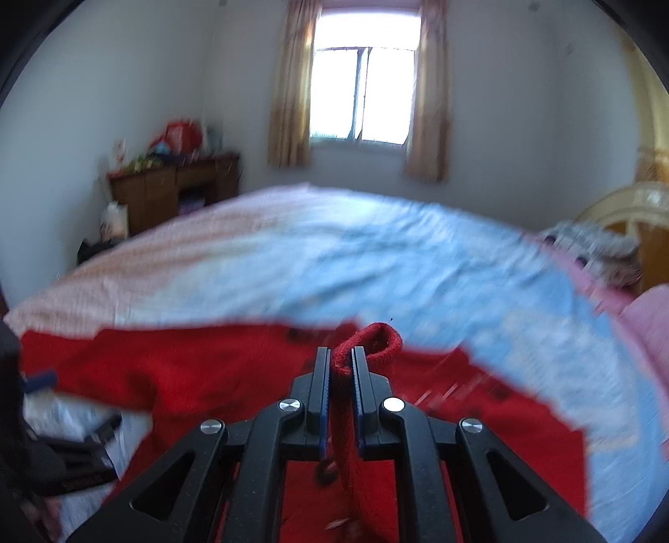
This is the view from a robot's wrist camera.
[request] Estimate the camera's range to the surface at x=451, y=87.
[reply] approximately 1.30 meters
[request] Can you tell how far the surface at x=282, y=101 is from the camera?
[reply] approximately 1.67 meters
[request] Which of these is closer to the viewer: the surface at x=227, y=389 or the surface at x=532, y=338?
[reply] the surface at x=227, y=389
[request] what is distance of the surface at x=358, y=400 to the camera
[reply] approximately 0.09 meters
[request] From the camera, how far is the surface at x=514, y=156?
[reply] approximately 1.41 meters
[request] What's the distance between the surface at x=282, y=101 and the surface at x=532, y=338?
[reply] approximately 2.23 meters
